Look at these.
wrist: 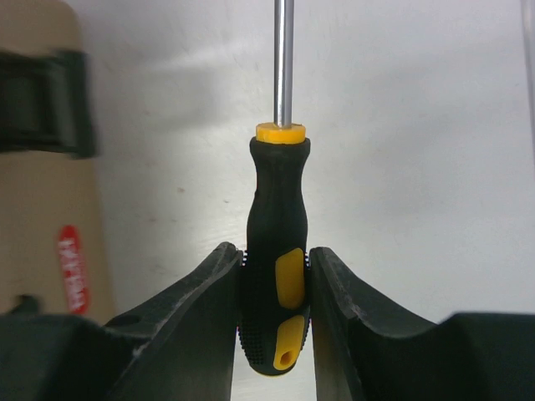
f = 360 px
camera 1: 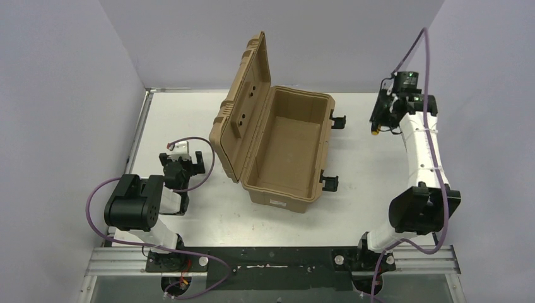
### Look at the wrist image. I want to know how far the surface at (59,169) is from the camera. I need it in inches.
10 in

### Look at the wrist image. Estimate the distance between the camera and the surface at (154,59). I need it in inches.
13 in

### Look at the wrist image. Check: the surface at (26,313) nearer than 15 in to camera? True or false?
True

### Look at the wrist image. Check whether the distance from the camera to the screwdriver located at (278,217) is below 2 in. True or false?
False

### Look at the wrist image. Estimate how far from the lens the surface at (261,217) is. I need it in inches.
5 in

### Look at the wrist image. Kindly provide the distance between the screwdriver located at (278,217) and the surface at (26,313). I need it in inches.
8 in

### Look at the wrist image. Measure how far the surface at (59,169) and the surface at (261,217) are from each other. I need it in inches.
8 in

